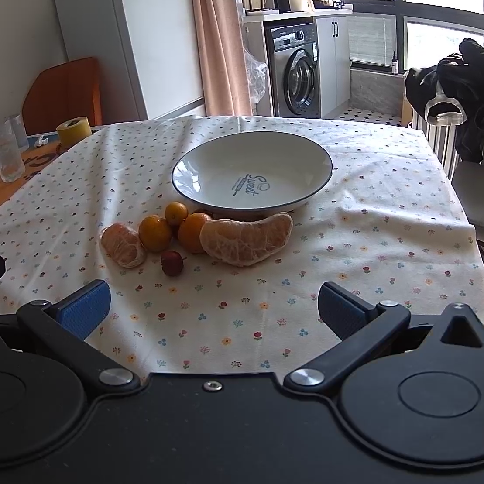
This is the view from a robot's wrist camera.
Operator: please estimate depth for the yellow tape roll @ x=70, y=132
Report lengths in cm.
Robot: ~68.0 cm
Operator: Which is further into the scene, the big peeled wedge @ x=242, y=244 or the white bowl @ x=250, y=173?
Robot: the white bowl
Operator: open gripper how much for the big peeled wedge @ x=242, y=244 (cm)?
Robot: ~4.2 cm
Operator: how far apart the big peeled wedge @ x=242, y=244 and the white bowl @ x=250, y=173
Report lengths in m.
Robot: ~0.166 m
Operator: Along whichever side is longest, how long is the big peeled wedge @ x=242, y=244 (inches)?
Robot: ~3.4 in
